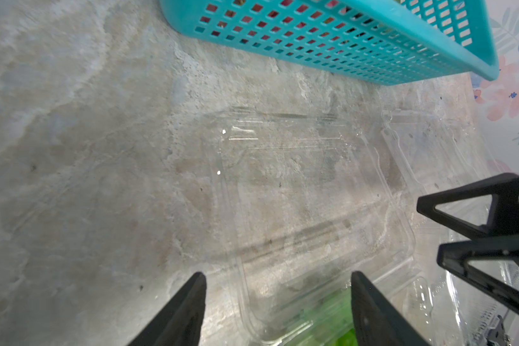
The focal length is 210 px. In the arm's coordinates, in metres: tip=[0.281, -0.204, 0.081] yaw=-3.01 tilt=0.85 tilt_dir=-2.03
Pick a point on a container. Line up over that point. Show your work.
Container: at (312, 222)
Spot straight below the gripper: (227, 253)
Error right in the image ≈ 0.080 m
Error up in the image ≈ 0.017 m
Image right, in the arm's axes = (cos(yaw), sin(yaw)) = (cos(-3.01), sin(-3.01)) = (-0.991, -0.131)
Image up, in the arm's axes = (-sin(yaw), cos(yaw)) = (0.131, -0.991)
Move = error right · image right + error up · image up = 0.080 · (-0.991, -0.131) + 0.017 · (0.131, -0.991) = (-0.077, -0.027) m
Target = tip + move = (0.281, -0.204) + (-0.077, -0.027) = (0.204, -0.231) m
Distance to move = √((-0.077)² + (-0.027)²) = 0.082 m
Lined up before the move (within 0.02 m)? 0.082 ≥ 0.02, so no
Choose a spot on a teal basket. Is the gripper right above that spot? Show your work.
Teal basket: at (306, 15)
Spot straight below the gripper: (227, 253)
Error right in the image ≈ 0.014 m
Error up in the image ≈ 0.131 m
Image right, in the arm's axes = (cos(yaw), sin(yaw)) = (cos(-3.01), sin(-3.01)) = (-0.991, -0.131)
Image up, in the arm's axes = (-sin(yaw), cos(yaw)) = (0.131, -0.991)
Move = error right · image right + error up · image up = 0.014 · (-0.991, -0.131) + 0.131 · (0.131, -0.991) = (0.003, -0.132) m
Target = tip + move = (0.281, -0.204) + (0.003, -0.132) = (0.284, -0.336) m
Distance to move = √(0.003² + (-0.132)²) = 0.132 m
Lined up (within 0.02 m)? 0.132 ≥ 0.02, so no
